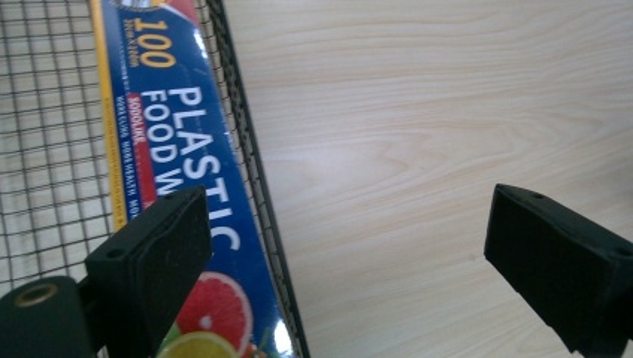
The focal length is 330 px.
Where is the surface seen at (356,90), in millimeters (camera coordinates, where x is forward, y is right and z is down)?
(273, 33, -75)

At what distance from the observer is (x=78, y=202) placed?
8.08 inches

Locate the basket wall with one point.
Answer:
[248, 170]

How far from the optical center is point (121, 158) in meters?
0.133

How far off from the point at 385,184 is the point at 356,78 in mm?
93

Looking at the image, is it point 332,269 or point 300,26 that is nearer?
point 332,269

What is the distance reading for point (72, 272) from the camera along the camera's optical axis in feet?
0.648

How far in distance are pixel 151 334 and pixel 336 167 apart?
20.0 cm

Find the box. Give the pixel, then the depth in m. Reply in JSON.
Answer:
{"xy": [179, 134], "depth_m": 0.140}

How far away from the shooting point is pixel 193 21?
6.59 inches

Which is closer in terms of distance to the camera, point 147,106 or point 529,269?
point 529,269

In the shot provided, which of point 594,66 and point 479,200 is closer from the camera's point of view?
point 479,200

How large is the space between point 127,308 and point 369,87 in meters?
0.252

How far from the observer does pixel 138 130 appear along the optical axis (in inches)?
5.43

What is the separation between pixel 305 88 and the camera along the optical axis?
10.29 inches

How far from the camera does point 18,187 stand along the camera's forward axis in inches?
7.80

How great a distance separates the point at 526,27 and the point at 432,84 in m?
0.144

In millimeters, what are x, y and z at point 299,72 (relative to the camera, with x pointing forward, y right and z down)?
(263, -14, -87)

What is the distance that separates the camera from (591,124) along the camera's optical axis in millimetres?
334
